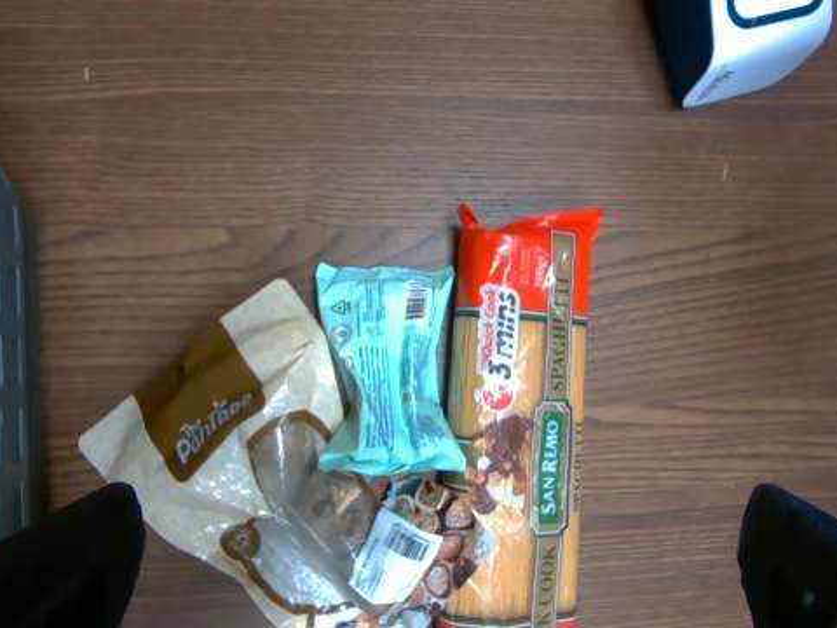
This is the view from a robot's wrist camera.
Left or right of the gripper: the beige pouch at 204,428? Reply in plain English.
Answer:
In the photo, the beige pouch at 204,428 is found to the left of the gripper.
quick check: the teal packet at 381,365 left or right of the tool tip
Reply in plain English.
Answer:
Measured against the claw, the teal packet at 381,365 lies left.
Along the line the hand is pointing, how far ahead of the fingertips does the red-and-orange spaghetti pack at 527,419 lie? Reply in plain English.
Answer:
Moving straight along its axis, the tool tip reaches the level of the red-and-orange spaghetti pack at 527,419 after 20.4 cm.
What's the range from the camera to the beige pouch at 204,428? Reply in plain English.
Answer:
Relative to the camera, the beige pouch at 204,428 sits at a depth of 31.1 cm.
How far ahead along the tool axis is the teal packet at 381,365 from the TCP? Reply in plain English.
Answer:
Measured along the approach axis, the fingertips are short of the teal packet at 381,365 by 21.3 cm.
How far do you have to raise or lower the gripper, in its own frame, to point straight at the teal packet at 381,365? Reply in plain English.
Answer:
In the gripper's frame, the vertical correction needed to align with the teal packet at 381,365 is 9.9 cm down.
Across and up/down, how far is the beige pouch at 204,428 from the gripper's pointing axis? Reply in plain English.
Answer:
To center the beige pouch at 204,428 on the tool axis, the gripper moves 12.6 cm to the left and 12.0 cm down.
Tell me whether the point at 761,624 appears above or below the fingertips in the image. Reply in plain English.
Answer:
In the image, the point at 761,624 is below the fingertips.
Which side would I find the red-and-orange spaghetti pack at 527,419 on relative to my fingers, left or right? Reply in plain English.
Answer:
To reach the red-and-orange spaghetti pack at 527,419, the hand has to go right.
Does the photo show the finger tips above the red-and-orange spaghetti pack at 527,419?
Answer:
No.
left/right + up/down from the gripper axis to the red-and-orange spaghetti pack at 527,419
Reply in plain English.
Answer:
The in-plane displacement from the gripper axis to the red-and-orange spaghetti pack at 527,419 amounts to 5.5 cm to the right and 13.0 cm down.
